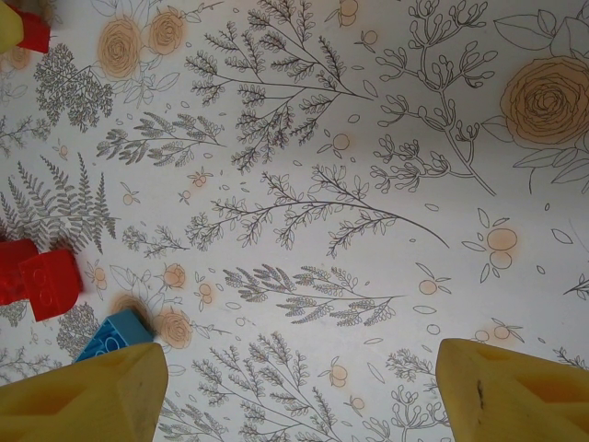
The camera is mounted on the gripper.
Prompt: Report the depth value at the loose red bricks at (41, 281). In millimetres, please.
Response: 269 mm.

Prompt: Farther one, the blue brick at (115, 332) or point (520, 259)?
Response: The blue brick at (115, 332).

Prompt: What is the distance between the camera and point (148, 416) (millimetres)?
Response: 84 mm.

Prompt: In this picture, how far from the camera is point (249, 341) (millimetres)?
Response: 232 mm.

Prompt: How far away does point (467, 238) sit from the point where this was shot (millimetres)?
Response: 178 mm.

